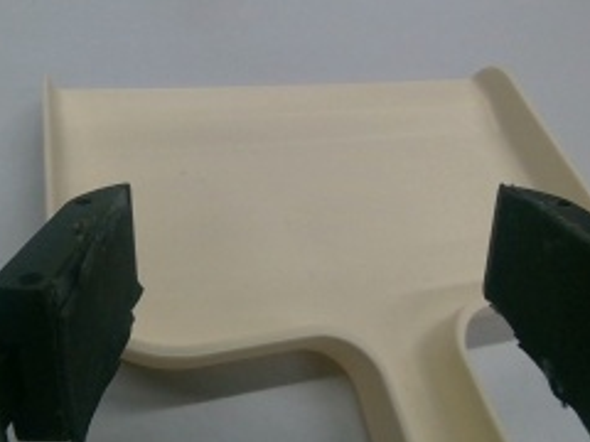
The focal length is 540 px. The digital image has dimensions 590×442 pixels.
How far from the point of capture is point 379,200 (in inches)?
7.37

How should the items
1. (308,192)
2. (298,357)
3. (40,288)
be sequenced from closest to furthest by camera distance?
(40,288), (298,357), (308,192)

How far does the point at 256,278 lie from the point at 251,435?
0.146ft

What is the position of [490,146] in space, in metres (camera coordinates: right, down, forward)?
(0.077, -0.030, 0.216)

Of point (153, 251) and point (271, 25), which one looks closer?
point (153, 251)

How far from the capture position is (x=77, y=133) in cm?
17.2

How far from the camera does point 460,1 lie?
0.27 metres

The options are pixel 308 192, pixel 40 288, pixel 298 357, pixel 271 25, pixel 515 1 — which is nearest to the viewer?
pixel 40 288

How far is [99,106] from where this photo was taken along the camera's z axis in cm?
18.0

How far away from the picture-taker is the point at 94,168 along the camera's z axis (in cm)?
16.6

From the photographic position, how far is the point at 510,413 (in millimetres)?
157

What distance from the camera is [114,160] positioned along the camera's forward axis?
0.556ft

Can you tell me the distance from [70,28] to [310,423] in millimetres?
166

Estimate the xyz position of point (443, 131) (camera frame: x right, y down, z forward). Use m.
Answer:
(0.058, -0.036, 0.215)

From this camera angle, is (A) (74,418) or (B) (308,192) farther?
(B) (308,192)

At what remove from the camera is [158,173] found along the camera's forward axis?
0.561ft

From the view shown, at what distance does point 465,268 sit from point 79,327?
13.8 cm

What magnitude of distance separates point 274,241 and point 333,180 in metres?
0.04

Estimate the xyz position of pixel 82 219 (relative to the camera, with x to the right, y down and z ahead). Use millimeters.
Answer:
(-34, 0, 84)

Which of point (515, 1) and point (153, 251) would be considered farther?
point (515, 1)

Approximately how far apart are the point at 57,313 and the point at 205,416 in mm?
79

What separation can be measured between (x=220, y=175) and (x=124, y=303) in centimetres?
9.2

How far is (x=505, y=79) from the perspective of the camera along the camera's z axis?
21.9 centimetres
